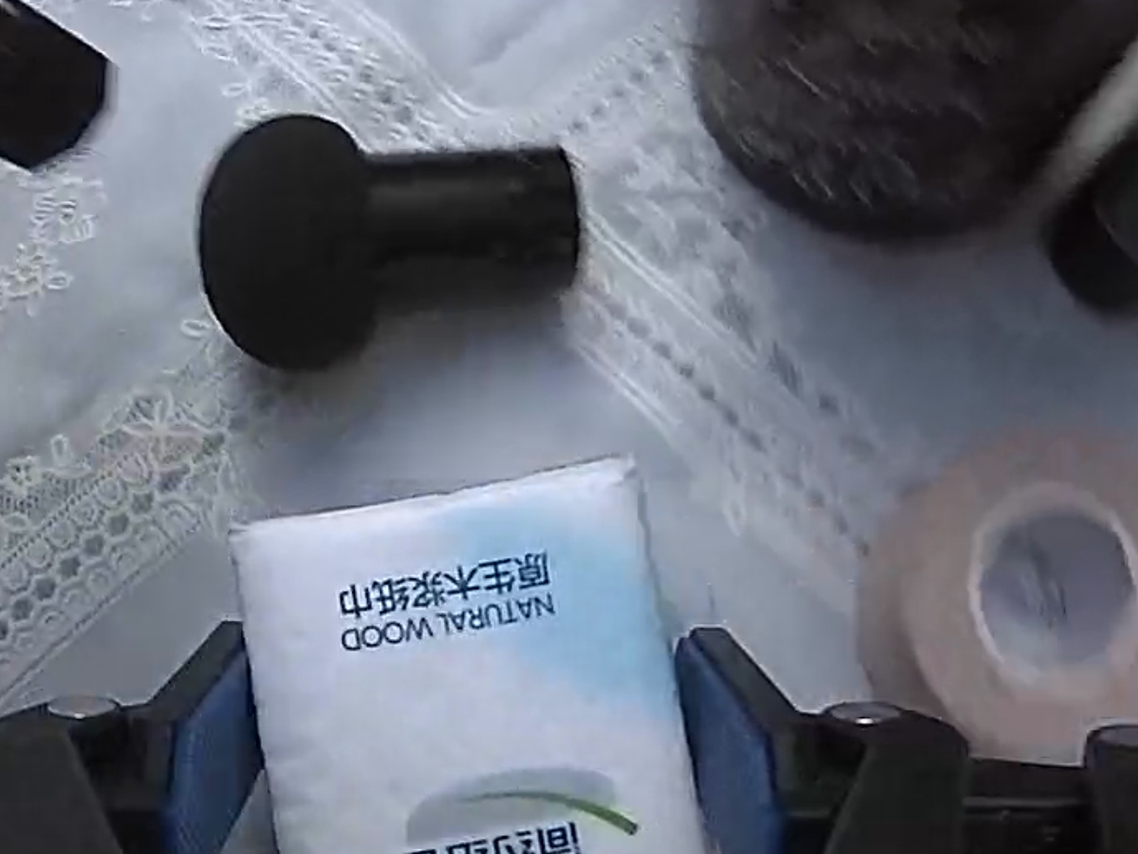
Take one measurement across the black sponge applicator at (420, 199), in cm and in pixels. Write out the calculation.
Real size ≈ 6.0 cm
Edges: (200, 275), (564, 151)
Size in the image = √((564 − 200)² + (275 − 151)²) = 385 px
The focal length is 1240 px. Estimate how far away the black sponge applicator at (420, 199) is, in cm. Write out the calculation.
Depth = focal length × real size ÷ size in the image = 1240 × 6.0 ÷ 385 = 19.3 cm
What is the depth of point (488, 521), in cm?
13.2
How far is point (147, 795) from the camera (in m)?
0.100
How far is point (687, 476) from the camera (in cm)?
19.2
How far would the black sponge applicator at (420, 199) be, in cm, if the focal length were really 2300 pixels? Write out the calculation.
Depth = focal length × real size ÷ size in the image = 2300 × 6.0 ÷ 385 = 35.8 cm
